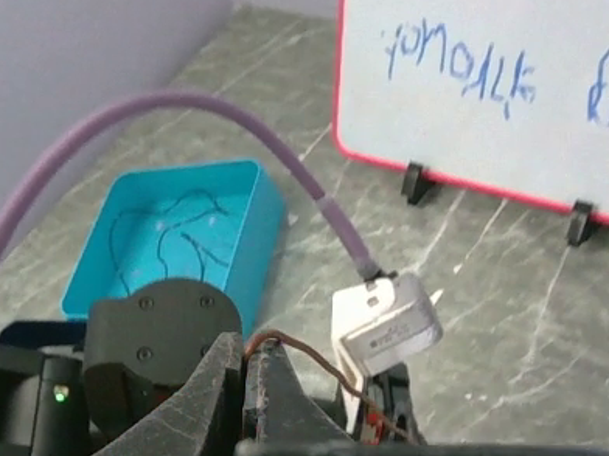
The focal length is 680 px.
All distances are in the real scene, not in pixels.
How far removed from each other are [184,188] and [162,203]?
0.039 meters

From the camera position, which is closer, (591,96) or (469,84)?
(591,96)

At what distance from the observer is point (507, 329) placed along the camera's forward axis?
531 millimetres

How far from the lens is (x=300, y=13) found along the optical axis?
0.897m

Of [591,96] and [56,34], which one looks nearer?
[591,96]

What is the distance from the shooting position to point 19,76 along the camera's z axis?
785mm

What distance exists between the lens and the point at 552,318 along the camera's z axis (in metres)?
0.524

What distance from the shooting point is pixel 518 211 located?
59.5 centimetres

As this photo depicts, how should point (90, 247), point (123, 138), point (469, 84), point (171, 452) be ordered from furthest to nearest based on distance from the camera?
1. point (123, 138)
2. point (90, 247)
3. point (469, 84)
4. point (171, 452)

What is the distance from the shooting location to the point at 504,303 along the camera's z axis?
0.546 metres

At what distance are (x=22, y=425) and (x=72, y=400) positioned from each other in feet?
0.085

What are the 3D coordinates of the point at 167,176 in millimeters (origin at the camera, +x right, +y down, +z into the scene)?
(-148, -55, 723)

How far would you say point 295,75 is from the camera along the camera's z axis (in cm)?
82.2

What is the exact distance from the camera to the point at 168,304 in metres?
0.298

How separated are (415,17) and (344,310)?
1.171 ft

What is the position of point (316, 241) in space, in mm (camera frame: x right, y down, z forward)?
(10, 13, 656)

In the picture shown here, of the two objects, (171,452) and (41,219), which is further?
(41,219)

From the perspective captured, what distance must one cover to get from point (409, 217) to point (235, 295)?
17.7 cm

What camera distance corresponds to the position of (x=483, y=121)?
57.2cm

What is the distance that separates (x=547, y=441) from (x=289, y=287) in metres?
0.263

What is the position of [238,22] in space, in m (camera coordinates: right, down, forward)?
(-0.092, -0.280, 0.937)

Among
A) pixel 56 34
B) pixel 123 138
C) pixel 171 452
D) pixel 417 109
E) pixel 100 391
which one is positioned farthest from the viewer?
pixel 123 138

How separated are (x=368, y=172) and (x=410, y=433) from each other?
0.390m
